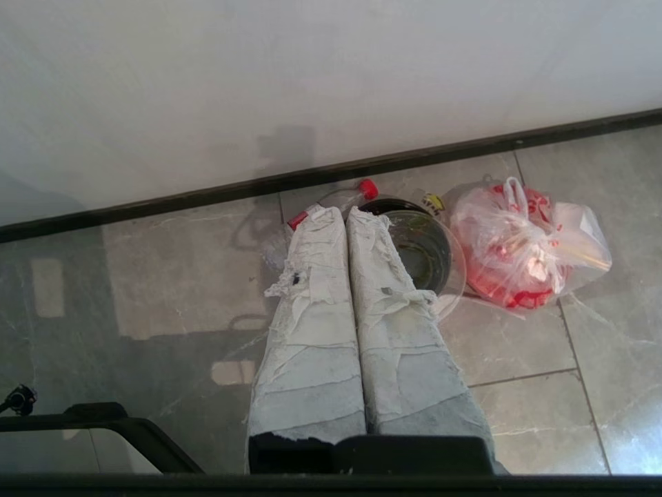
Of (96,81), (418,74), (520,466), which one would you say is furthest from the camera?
(520,466)

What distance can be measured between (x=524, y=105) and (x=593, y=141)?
21.3 centimetres

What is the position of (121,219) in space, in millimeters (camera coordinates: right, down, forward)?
(-360, -50, 745)

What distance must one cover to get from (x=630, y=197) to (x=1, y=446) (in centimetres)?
92.9

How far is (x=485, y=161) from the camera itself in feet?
2.540

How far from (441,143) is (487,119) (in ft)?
0.271

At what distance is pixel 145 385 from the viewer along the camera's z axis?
0.679 m

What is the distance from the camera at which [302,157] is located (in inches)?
27.16

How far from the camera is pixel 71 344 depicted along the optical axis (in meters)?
0.694

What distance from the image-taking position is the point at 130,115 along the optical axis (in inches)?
19.45

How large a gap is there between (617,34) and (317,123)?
0.363m

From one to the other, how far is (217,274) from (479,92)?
47.2 cm

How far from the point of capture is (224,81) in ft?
1.549

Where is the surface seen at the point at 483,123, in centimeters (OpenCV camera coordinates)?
(22.9, -18.9, 69.2)

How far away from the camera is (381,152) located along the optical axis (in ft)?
2.373

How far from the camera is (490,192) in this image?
68.1 cm

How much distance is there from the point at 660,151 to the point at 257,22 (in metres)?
0.730

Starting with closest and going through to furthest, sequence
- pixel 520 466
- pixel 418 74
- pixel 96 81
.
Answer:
1. pixel 96 81
2. pixel 418 74
3. pixel 520 466

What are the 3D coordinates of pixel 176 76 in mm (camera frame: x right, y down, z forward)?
(-159, -176, 449)

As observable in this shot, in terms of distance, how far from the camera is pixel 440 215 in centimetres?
69.3

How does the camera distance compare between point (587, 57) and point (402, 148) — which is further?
point (402, 148)

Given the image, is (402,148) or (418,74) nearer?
(418,74)

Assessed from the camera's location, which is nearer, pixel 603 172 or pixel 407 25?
pixel 407 25
